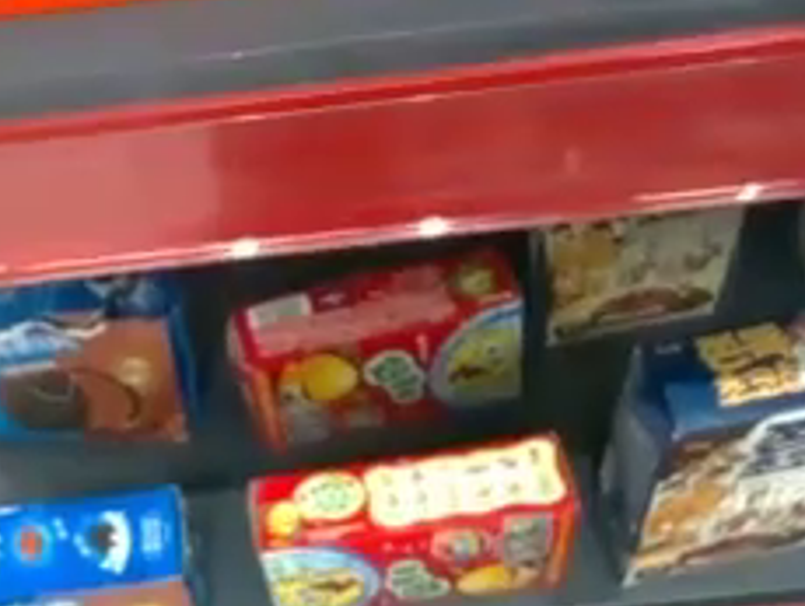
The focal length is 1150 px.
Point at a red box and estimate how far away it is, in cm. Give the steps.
Pixel: (425, 527)
Edges: (260, 554), (575, 507)
Span in pixels = √((575 − 260)² + (554 − 507)²) = 318 px
True span ≈ 15.2 cm
Depth = focal length × true span ÷ span in pixels = 1150 × 15.2 ÷ 318 = 55.0 cm
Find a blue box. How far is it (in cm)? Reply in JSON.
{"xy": [43, 583], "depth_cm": 54.8}
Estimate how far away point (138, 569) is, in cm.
54.5
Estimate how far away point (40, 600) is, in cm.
54.8
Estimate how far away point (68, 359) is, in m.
0.645
